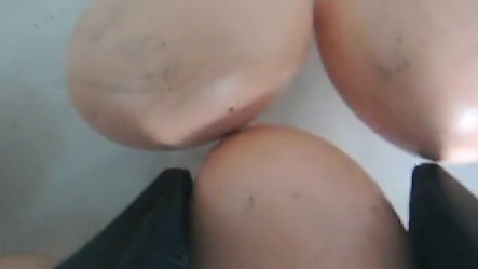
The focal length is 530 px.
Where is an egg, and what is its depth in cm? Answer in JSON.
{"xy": [301, 246], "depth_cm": 9.3}
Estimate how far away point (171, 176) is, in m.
0.111
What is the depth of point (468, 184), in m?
0.157
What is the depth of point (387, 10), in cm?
11.2
